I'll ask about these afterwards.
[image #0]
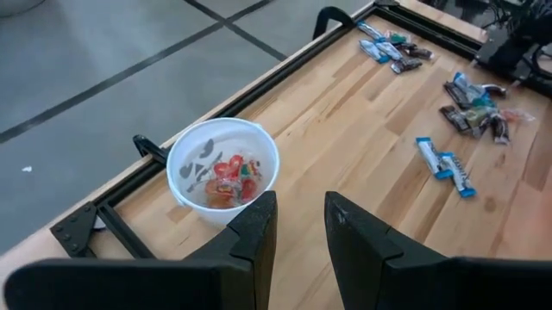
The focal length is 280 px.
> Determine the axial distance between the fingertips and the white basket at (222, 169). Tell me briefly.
Roughly 31.1 centimeters ahead of the tips.
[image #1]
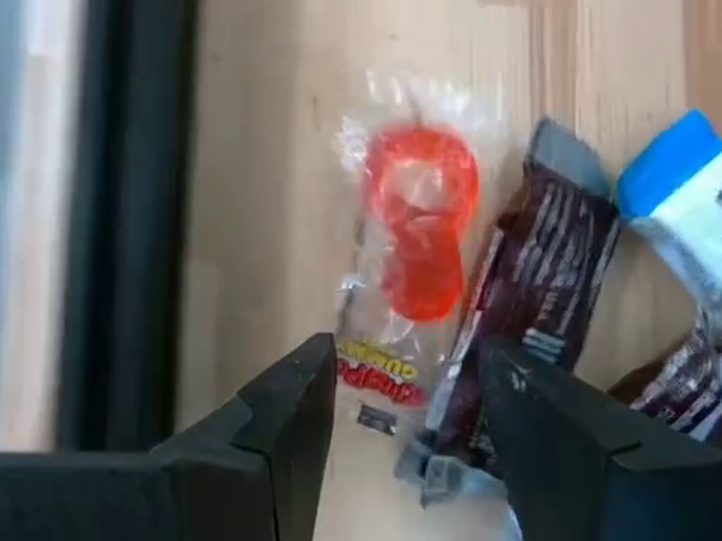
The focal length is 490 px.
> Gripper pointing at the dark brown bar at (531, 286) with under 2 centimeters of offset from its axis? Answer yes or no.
No.
